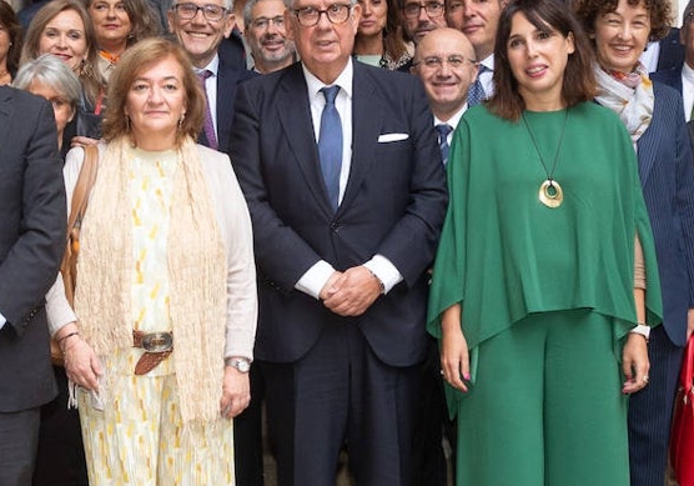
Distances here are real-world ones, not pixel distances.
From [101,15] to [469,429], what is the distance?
86.3 inches

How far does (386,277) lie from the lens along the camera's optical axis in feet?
12.8

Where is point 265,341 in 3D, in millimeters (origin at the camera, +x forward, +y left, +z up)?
(4022, 251, -303)

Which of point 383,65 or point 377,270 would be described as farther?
point 383,65

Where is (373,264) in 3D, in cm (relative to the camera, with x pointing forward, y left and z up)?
(391, -8, -6)

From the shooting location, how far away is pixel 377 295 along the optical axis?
393 centimetres

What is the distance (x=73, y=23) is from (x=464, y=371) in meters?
1.89

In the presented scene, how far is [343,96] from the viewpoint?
4.11 metres

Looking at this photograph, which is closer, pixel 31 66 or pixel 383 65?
pixel 31 66

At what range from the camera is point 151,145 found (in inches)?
149

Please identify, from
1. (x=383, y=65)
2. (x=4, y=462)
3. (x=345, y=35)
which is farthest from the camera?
(x=383, y=65)

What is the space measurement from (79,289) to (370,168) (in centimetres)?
95

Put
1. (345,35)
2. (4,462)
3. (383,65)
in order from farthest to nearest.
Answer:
(383,65), (345,35), (4,462)

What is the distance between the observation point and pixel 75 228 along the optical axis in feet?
12.8

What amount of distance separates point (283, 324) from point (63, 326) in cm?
70

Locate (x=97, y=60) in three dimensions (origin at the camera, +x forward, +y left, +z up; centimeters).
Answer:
(498, 95, 70)

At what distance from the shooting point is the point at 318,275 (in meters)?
3.90

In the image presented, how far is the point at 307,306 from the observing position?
3.99 m

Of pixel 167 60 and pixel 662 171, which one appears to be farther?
pixel 662 171

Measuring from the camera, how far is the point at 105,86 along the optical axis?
4.77m

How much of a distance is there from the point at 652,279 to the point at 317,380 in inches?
41.9

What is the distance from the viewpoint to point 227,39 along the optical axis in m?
5.68

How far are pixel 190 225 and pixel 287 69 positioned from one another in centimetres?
73
